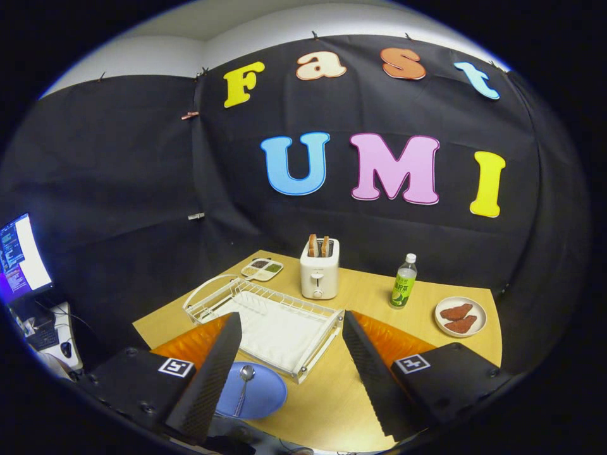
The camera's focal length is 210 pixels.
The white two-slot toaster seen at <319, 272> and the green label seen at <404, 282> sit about 261 mm from each other.
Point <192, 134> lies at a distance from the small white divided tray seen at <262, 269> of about 955 mm.
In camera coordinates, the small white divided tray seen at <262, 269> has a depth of 835 mm.
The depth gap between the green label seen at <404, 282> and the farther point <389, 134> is 119 mm.
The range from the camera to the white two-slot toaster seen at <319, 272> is 610 mm.
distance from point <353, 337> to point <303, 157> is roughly 823 mm
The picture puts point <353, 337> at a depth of 115 mm.
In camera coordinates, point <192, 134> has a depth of 958 mm.
